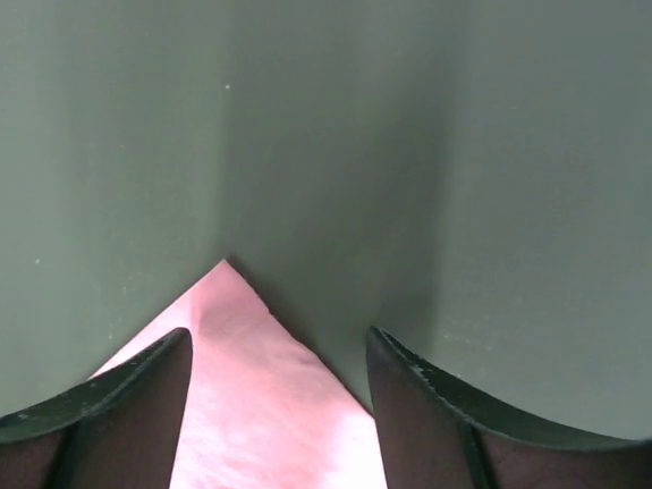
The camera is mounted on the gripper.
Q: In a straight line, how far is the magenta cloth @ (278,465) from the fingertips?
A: About 6.0 cm.
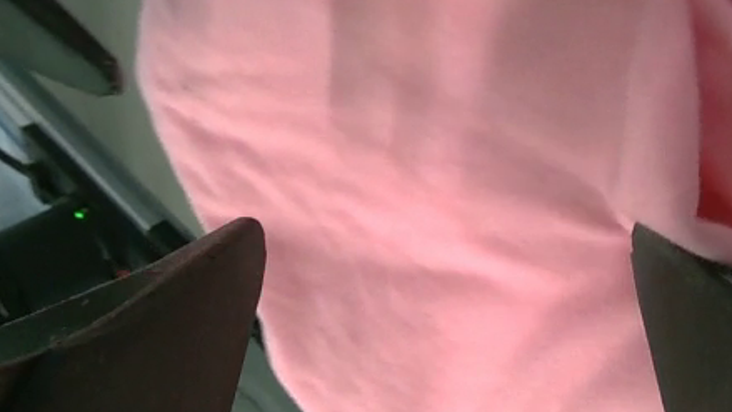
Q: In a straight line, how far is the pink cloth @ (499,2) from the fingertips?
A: About 5.2 cm.
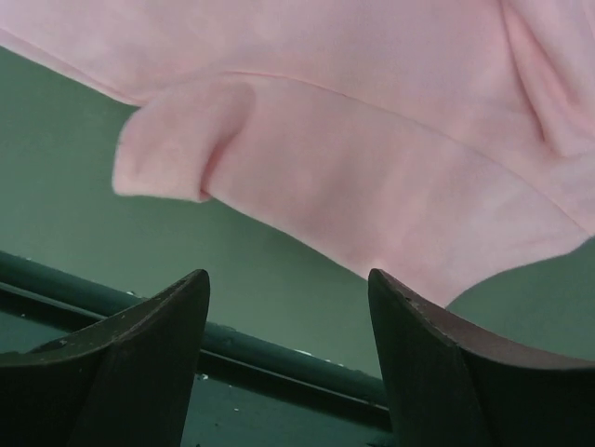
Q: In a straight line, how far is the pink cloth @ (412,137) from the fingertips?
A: About 8.2 cm.
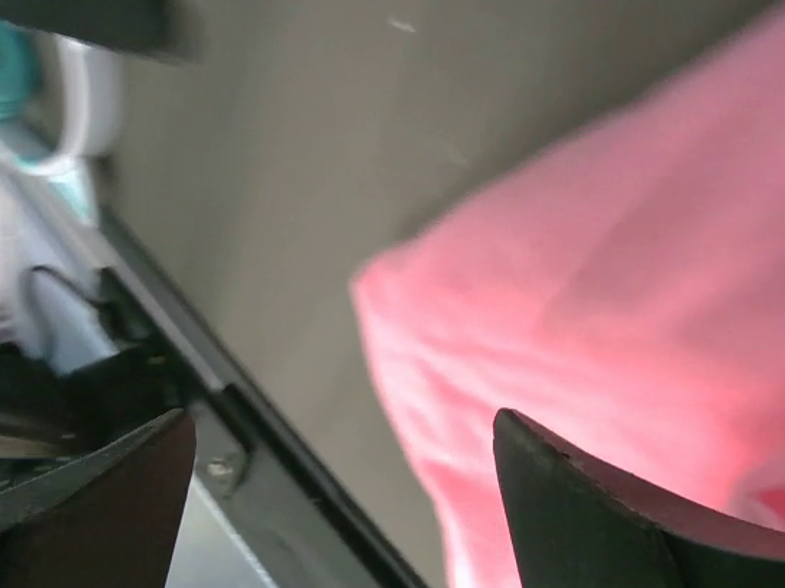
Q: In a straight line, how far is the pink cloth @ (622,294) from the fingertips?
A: About 8.1 cm.
